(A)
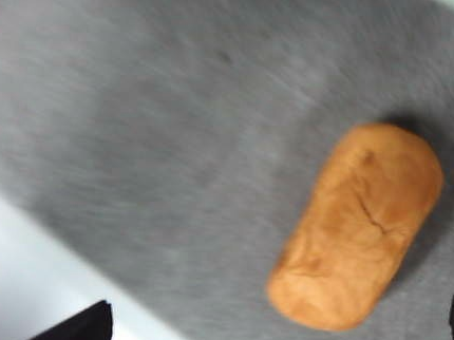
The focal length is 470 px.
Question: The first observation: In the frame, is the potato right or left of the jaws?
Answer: Right.

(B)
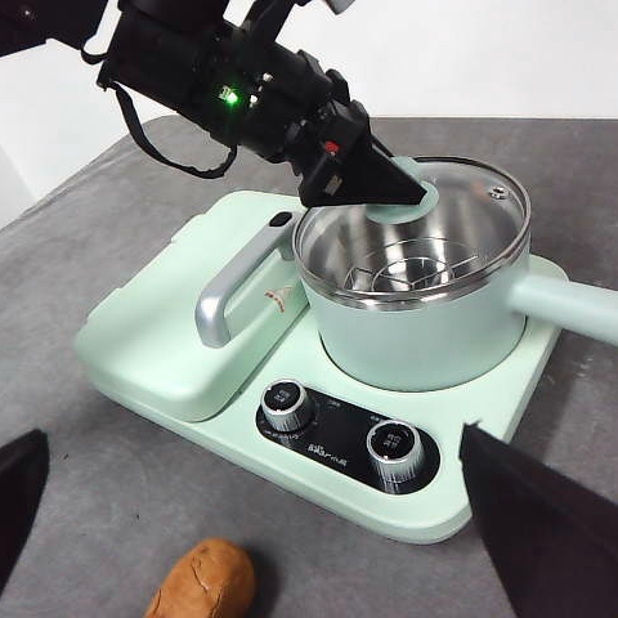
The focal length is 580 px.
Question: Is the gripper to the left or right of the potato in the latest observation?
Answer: Right.

